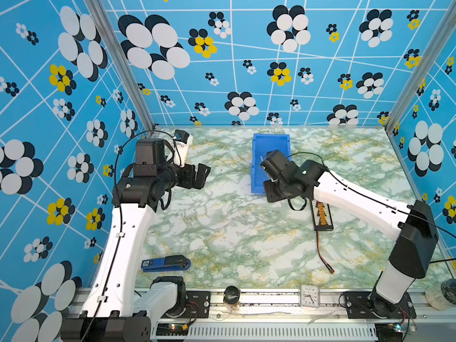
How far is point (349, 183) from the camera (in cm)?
53.0
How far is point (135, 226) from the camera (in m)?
0.45
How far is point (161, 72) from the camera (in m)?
1.03
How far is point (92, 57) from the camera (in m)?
0.83
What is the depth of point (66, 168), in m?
0.73
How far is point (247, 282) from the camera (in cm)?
79.6
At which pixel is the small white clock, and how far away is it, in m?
(310, 294), 0.755 m
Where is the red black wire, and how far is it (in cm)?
(328, 267), 81.6 cm
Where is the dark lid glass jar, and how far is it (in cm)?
(232, 294), 67.8 cm
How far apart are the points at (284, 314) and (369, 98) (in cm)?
92.1
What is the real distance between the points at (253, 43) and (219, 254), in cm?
77.6
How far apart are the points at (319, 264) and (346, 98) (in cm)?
71.3
